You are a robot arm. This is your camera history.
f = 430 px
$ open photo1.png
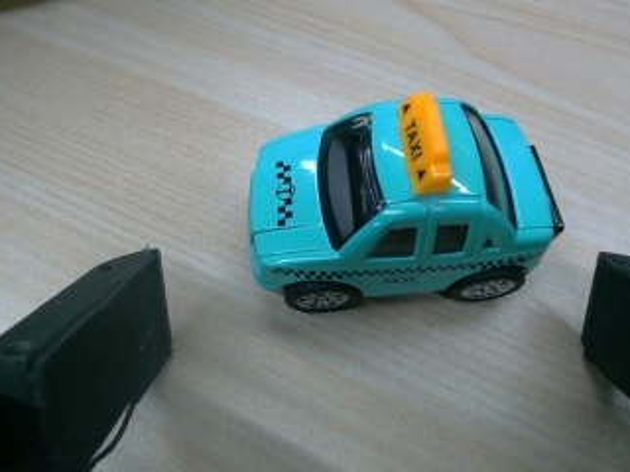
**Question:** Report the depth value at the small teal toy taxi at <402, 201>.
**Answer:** 76 millimeters

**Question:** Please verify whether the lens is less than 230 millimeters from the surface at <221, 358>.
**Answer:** yes

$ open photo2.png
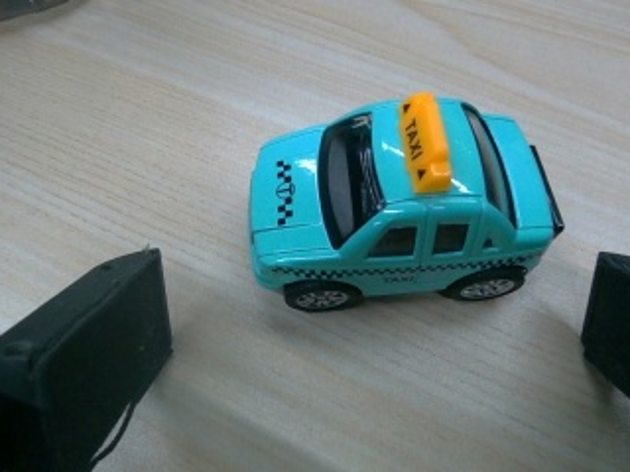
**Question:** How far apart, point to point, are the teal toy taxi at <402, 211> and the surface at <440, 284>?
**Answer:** 24 millimeters

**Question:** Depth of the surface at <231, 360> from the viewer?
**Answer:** 97 millimeters

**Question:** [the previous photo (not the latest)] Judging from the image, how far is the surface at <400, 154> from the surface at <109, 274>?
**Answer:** 54 millimeters

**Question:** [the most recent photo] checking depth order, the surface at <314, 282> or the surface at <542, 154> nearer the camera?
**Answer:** the surface at <314, 282>

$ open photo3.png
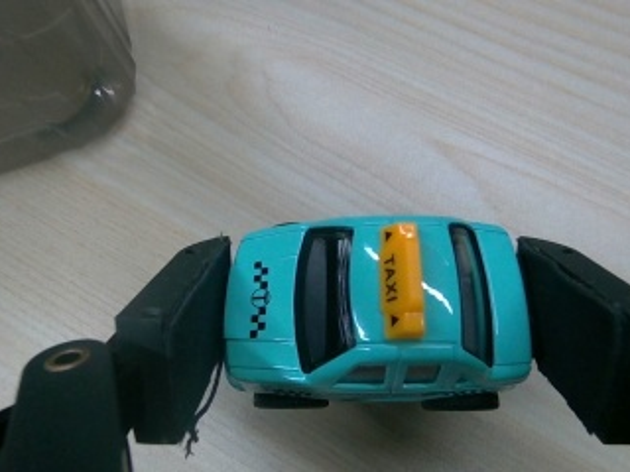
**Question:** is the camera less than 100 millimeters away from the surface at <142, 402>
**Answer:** yes

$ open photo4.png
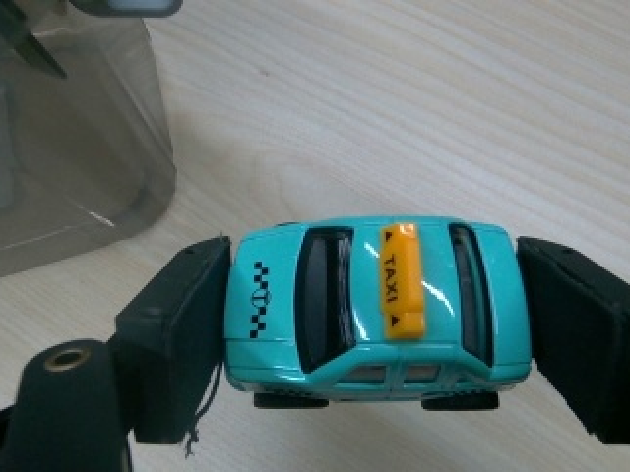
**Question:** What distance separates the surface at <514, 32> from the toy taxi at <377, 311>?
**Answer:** 220 millimeters

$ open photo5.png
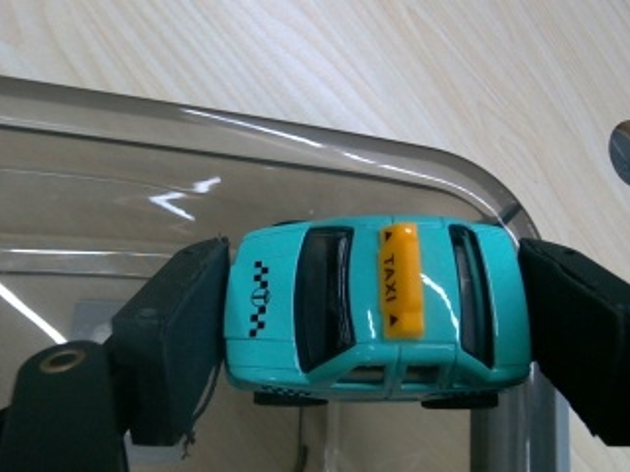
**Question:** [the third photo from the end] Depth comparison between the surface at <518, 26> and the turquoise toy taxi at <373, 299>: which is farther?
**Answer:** the surface at <518, 26>

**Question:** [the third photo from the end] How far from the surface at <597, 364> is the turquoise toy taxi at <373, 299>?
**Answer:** 36 millimeters

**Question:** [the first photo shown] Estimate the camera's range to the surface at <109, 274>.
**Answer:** 70 millimeters

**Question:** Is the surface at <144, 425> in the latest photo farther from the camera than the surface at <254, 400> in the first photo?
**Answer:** no

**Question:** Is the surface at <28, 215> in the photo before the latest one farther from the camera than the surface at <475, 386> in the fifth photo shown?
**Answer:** yes

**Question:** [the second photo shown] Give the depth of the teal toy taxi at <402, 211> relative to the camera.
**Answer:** 76 millimeters

